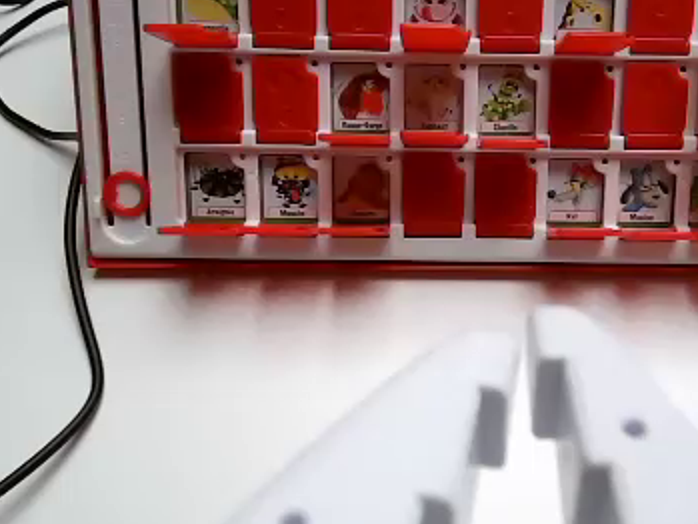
The camera sees pixel column 215, row 91 at a depth of 298 mm.
In camera coordinates, pixel column 317, row 241 has a depth of 305 mm.
Pixel column 201, row 191 sits 310 mm from the camera.
As the crow flies, pixel column 215, row 91 to pixel column 445, row 25 is 99 mm.
The scene depth at pixel column 421, row 51 is 270 mm.
The distance between the camera and pixel column 445, row 25 comes out to 285 mm.
